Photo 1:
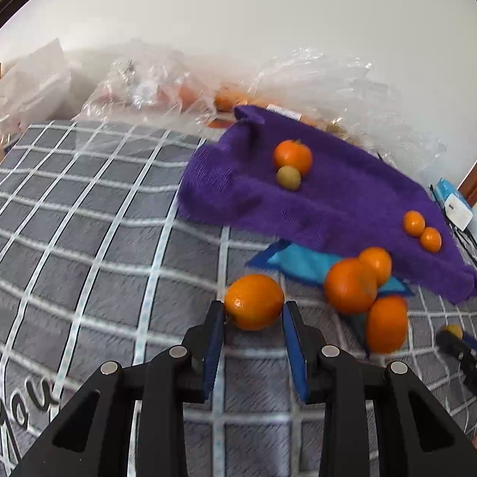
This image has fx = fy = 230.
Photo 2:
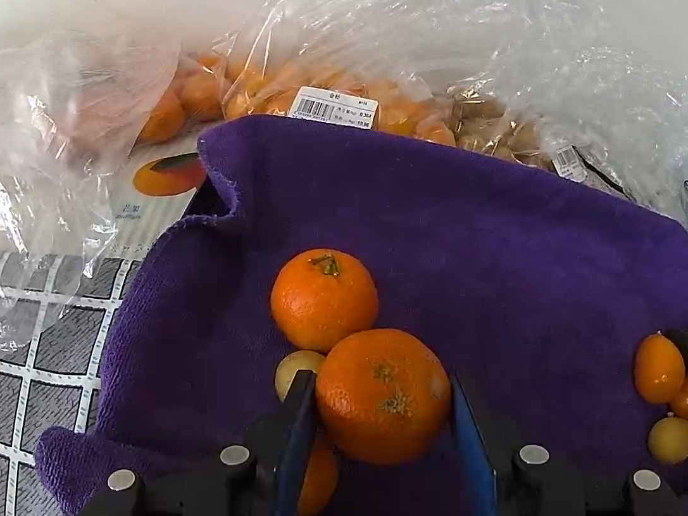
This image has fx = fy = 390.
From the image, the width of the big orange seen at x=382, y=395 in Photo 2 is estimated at 3.7 cm.
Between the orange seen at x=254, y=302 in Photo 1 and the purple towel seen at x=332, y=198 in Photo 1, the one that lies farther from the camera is the purple towel.
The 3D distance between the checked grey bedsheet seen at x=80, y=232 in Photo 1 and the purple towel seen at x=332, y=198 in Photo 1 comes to 24.1 cm.
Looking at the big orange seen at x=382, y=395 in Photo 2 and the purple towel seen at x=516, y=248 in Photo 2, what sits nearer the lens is the big orange.
